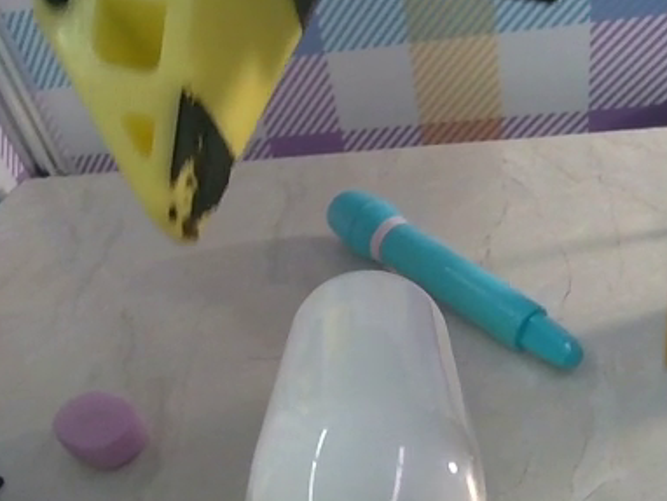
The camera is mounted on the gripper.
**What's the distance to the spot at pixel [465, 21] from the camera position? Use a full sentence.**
The spot at pixel [465, 21] appears at a camera distance of 68.0 centimeters.

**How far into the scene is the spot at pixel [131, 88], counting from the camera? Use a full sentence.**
The z-distance from the camera to the spot at pixel [131, 88] is 10.1 centimeters.

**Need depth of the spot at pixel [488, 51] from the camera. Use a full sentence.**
The spot at pixel [488, 51] has a depth from the camera of 69.2 centimeters.

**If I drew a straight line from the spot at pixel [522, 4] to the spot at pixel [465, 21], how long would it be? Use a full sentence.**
Taking depth into account, the spot at pixel [522, 4] and the spot at pixel [465, 21] are 5.6 centimeters apart.

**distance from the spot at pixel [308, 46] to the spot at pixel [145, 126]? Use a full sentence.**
Measured point to point, the spot at pixel [308, 46] and the spot at pixel [145, 126] are 65.6 centimeters apart.

